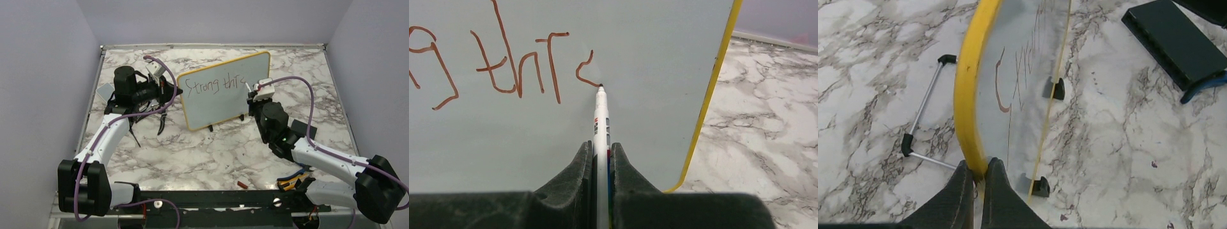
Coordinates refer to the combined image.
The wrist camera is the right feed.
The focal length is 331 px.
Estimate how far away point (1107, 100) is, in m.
0.47
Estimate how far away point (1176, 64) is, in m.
0.50
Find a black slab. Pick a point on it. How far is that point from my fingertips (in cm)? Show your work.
Where the fingertips would meet: at (982, 168), depth ≈ 14.9 cm
Black slab: at (1175, 42), depth ≈ 51.8 cm
Ahead = object depth − fingertip depth = 51.8 − 14.9 = 36.9 cm
Right of the fingertips ≈ 28.9 cm
Down from the fingertips ≈ -15.1 cm
Straight-line distance = √(ahead² + right² + down²) = √(36.9² + 28.9² + (-15.1)²) = 49.2 cm
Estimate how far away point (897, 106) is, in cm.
39.5
